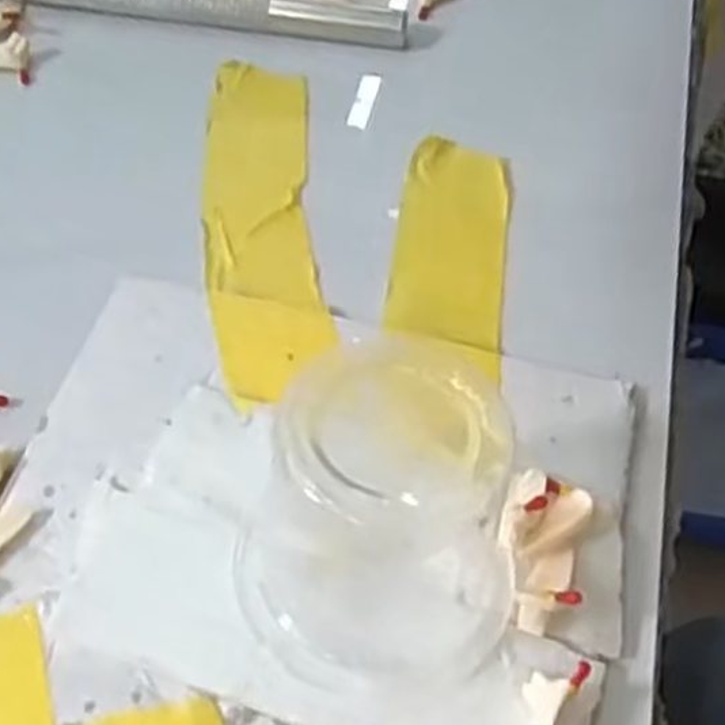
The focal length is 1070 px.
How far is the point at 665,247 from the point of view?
0.200 m

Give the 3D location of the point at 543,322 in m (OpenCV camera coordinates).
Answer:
(0.031, -0.007, 0.187)

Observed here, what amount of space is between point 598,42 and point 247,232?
3.70 inches

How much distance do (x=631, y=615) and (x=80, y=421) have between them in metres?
0.088

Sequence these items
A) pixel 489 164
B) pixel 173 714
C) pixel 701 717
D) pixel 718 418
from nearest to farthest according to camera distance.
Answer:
pixel 173 714, pixel 489 164, pixel 701 717, pixel 718 418

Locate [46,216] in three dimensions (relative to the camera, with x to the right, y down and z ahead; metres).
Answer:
(-0.060, -0.028, 0.199)

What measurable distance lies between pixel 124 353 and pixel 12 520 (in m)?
0.035

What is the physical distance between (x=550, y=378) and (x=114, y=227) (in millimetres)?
85

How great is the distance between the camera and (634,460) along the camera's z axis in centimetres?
16.8

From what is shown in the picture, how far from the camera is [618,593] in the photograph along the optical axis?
0.498ft

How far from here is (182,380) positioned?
0.562 feet

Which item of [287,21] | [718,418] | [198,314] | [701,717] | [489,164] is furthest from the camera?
[718,418]

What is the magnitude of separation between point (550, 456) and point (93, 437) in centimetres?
7.1

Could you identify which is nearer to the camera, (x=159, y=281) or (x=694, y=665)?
(x=159, y=281)

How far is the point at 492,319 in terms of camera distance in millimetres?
185

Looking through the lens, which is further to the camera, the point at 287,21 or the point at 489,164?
the point at 287,21

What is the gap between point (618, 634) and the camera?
149 millimetres

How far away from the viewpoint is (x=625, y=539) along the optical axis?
15.8cm

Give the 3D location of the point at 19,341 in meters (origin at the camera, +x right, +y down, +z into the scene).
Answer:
(-0.058, -0.004, 0.178)

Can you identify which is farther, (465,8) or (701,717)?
(701,717)

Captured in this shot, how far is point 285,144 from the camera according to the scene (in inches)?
8.36

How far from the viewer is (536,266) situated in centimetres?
19.6
